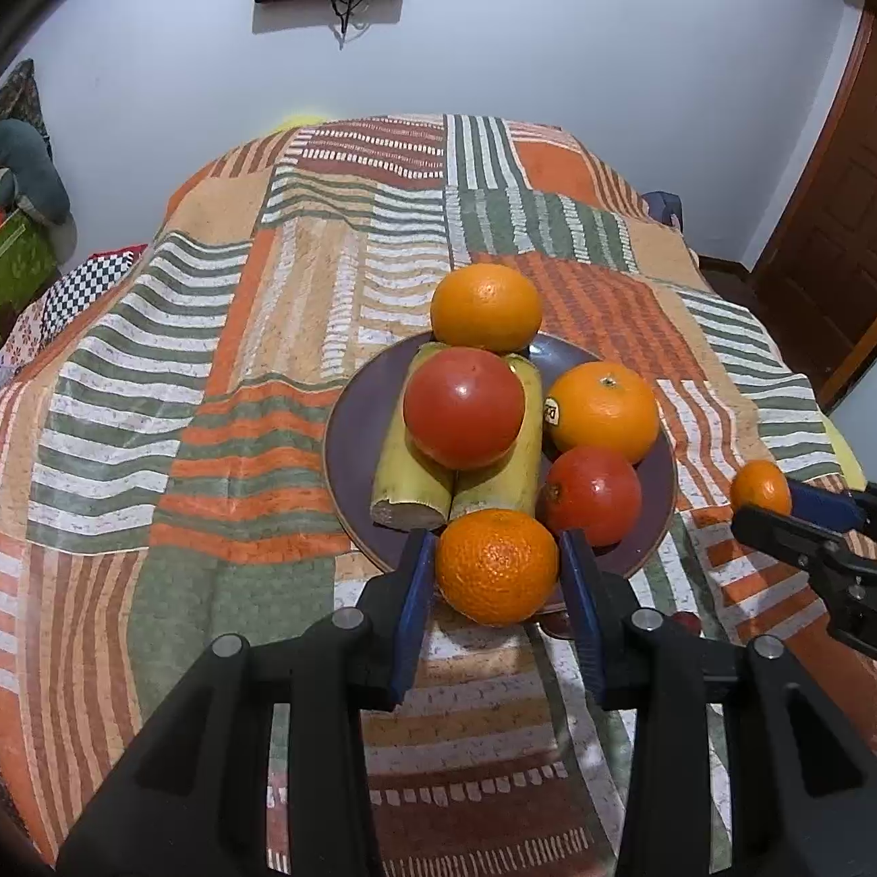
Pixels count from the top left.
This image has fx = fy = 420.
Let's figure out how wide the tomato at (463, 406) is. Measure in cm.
Around 4.8 cm across.

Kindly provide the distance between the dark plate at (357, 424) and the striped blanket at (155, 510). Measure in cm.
Around 12.7 cm.

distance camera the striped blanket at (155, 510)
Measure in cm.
That's 16.0 cm.

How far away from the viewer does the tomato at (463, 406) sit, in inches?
5.9 in.

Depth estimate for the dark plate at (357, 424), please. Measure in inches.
It's about 8.4 in away.

